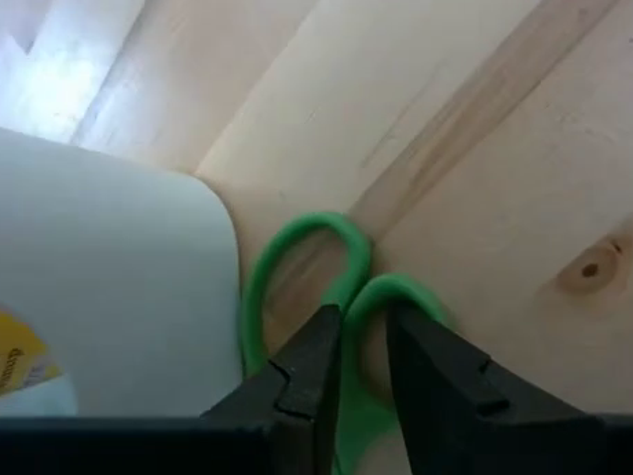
Operator: Compute the depth of the spot at (6,72) in camera coordinates. No need to be exact.
Robot: Approximately 17 cm
Operator: Camera distance of the spot at (348,347)? No need to be exact.
Robot: Approximately 11 cm
Operator: Camera distance of the spot at (474,223)? No need to be exact.
Robot: Approximately 10 cm
Operator: Is the spot at (295,340) more in the foreground than the spot at (376,201)?
Robot: Yes
